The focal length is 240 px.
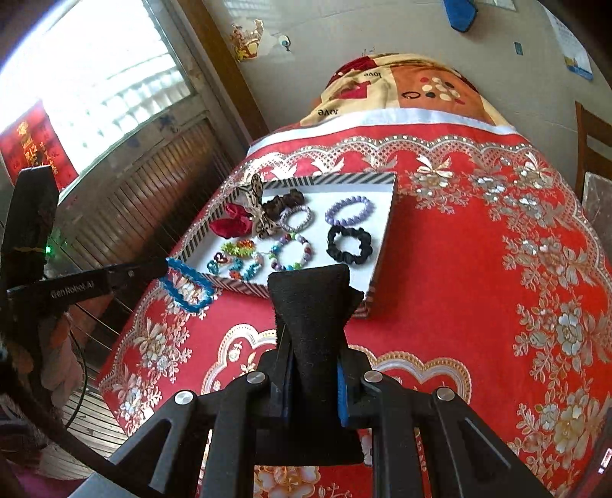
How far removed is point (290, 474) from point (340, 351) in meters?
0.163

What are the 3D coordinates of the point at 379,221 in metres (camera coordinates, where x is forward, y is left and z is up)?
(0.314, -0.099, 0.071)

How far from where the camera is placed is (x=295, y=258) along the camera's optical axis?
0.323 meters

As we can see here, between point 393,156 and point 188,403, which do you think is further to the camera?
point 393,156

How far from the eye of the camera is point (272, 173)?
516mm

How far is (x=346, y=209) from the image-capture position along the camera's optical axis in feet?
1.160

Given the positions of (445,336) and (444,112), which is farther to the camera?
(444,112)

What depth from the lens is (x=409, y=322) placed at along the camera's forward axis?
21.6 centimetres

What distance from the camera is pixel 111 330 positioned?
16.87 inches

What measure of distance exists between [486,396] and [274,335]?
23.2 centimetres

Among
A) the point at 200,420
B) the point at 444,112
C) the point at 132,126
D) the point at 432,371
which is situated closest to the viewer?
the point at 200,420

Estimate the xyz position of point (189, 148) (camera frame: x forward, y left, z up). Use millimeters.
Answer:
(609, 377, 393)

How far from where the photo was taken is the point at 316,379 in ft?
0.291

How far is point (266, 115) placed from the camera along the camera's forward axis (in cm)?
81.6

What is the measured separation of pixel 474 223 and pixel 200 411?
0.346 meters

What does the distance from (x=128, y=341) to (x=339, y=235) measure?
436 mm

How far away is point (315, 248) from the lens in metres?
0.322

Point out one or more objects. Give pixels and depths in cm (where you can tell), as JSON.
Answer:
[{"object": "black velvet pouch", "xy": [312, 344], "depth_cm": 9.8}, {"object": "bracelet", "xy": [187, 285]}]
